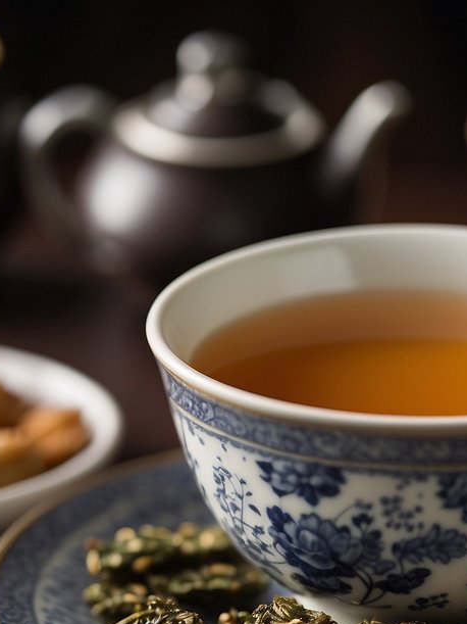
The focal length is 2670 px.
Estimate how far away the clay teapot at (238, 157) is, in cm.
79.7
